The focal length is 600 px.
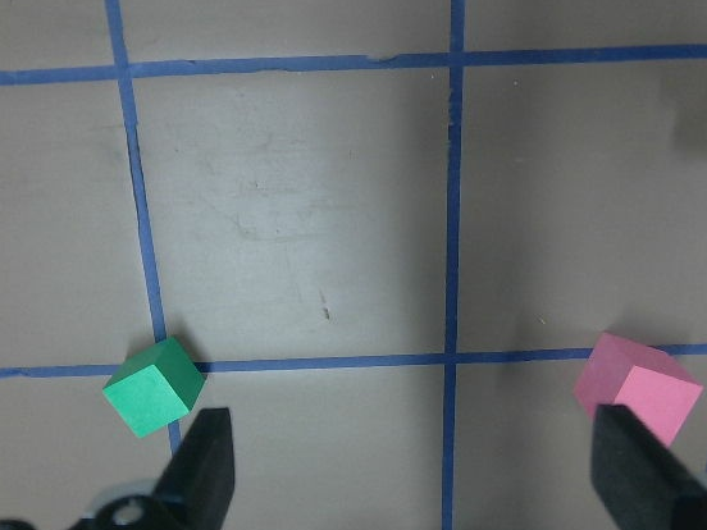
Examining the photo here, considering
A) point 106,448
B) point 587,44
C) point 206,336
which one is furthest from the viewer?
point 106,448

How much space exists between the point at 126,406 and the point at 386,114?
29.3 cm

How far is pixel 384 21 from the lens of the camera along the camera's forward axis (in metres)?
0.421

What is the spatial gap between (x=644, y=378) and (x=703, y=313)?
99 mm

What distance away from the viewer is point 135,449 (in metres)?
0.532

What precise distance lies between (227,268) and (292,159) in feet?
0.334

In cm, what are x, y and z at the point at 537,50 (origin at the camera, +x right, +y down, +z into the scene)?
(13.1, -15.3, 42.6)

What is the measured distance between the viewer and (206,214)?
1.525 ft

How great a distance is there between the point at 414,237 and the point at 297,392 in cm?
16.7

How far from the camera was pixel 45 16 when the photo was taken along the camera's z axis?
0.422 meters

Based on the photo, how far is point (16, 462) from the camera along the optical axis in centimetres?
53.6

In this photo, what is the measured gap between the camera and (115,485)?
1.783ft

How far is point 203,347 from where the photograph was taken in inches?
19.67

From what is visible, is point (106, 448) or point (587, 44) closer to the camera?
point (587, 44)

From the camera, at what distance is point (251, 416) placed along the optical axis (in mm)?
520

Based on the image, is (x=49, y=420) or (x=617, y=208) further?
(x=49, y=420)

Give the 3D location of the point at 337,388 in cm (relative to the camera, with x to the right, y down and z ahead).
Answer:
(-1.4, 10.6, 51.1)

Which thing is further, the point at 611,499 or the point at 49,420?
the point at 49,420

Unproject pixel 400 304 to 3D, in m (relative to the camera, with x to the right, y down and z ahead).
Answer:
(0.038, 0.032, 0.487)

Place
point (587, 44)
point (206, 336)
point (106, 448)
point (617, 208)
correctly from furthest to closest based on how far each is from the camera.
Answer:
1. point (106, 448)
2. point (206, 336)
3. point (617, 208)
4. point (587, 44)

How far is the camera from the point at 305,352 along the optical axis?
0.501 m

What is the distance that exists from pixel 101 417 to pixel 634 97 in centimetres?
50.2

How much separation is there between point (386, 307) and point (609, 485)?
1.172ft
